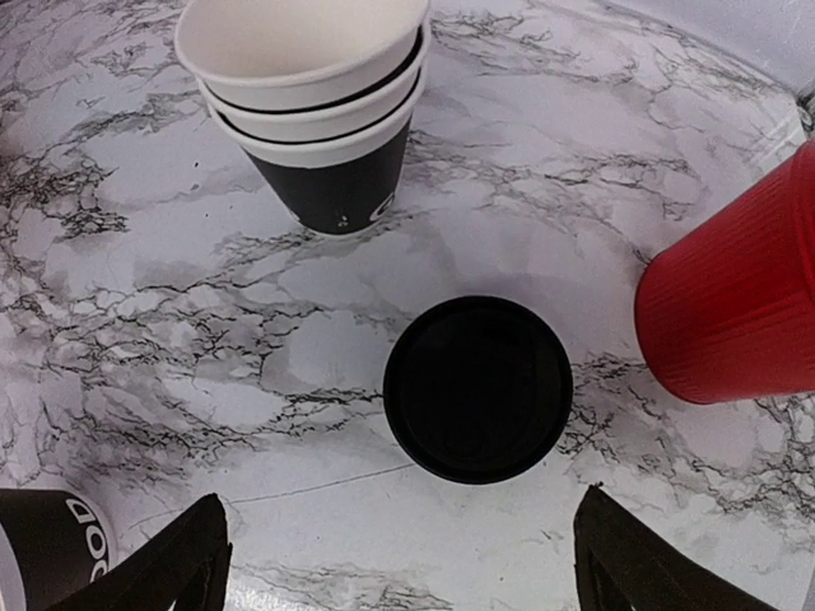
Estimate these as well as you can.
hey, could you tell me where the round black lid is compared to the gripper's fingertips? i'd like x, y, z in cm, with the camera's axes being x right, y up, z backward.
(3.4, 2.0, -9.5)

